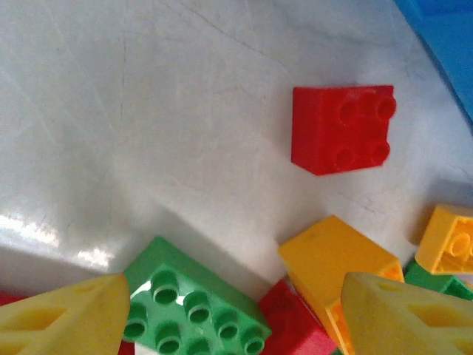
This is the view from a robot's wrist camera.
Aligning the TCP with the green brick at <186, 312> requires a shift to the left.
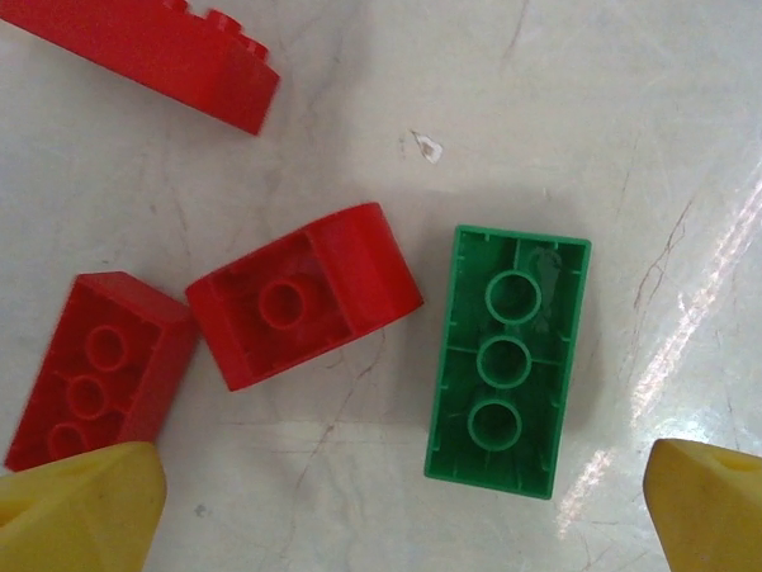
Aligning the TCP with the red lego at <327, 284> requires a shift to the left.
